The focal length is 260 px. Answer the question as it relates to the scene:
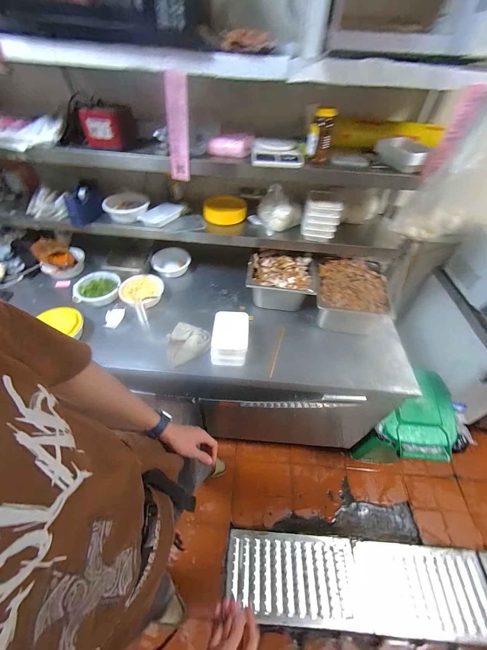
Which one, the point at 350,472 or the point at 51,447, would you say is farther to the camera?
the point at 350,472

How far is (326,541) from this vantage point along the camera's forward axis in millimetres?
1218

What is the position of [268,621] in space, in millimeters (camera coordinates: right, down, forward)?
(100, 1170, 1038)

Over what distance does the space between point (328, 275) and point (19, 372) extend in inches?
39.07

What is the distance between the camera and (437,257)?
4.490 ft

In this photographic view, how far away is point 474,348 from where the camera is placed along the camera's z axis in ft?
3.901

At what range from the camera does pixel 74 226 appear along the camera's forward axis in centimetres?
103.4

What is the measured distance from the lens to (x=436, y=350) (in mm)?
1343

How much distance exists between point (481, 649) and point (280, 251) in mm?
1767

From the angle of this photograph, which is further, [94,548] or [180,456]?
[180,456]

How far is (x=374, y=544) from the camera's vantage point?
4.022ft

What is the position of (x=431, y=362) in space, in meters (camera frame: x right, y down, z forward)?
(0.954, 0.190, 1.336)

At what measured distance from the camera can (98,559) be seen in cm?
28.6

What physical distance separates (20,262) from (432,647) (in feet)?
7.615

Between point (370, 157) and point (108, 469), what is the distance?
3.754 feet

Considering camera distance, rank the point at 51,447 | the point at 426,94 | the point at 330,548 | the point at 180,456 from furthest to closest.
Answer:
1. the point at 330,548
2. the point at 426,94
3. the point at 180,456
4. the point at 51,447

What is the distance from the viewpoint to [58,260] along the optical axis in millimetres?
1109

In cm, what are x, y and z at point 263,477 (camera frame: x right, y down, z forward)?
(10.5, 80.3, 139.2)

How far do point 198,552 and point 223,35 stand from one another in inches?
71.09

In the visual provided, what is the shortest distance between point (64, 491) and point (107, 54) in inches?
38.07

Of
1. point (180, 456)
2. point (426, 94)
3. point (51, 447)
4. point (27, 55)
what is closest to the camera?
point (51, 447)

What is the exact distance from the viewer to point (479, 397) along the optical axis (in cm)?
117.6

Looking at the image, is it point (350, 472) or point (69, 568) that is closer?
point (69, 568)
